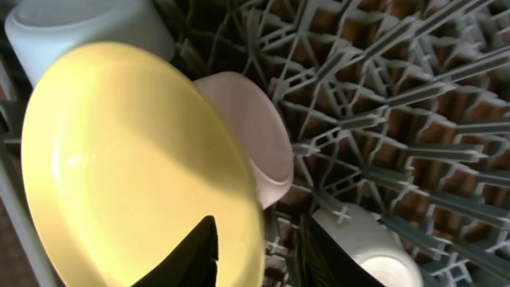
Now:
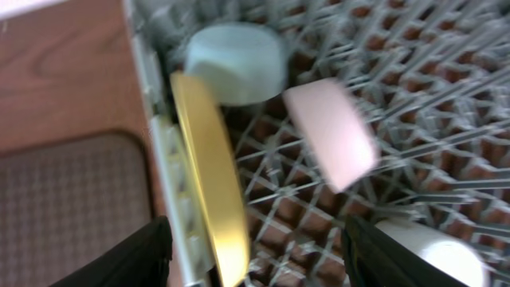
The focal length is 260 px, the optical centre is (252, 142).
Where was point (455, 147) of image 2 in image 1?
[407, 106]
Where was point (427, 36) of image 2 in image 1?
out of view
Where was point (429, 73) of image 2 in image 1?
[375, 9]
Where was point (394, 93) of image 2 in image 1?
[329, 44]
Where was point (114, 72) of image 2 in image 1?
out of view
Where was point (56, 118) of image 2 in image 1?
out of view
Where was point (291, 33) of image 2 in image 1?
out of view
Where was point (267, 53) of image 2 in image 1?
[115, 26]
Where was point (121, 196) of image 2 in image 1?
hidden
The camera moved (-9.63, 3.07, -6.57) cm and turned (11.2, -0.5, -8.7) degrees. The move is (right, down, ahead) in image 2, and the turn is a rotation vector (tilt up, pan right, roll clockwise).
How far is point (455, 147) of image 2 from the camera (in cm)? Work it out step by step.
Same point in image 1: (407, 106)
Lens distortion: small
Corrected for the turn = (407, 106) rotated by (-11.2, 0.5, 8.7) degrees = (410, 181)
Shift in x = 410 - 455 = -45 px
Pixels from centre = 410 - 252 = 158 px
Depth = (focal length × move right - pixels from centre × move ahead) / shift = (260 × (-9.63) - 158 × (-6.57)) / (-45) = (-2503.8 - (-1038.06)) / (-45) = -1465.74 / (-45) = 32.6 cm
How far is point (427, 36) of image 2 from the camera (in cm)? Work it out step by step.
Same point in image 1: out of view, so can't triangulate
Depth ≈ 35.4 cm
